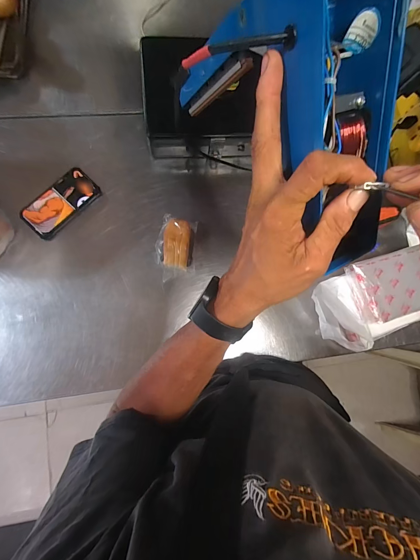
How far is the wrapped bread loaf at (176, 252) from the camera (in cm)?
59.2
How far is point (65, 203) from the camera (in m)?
0.579
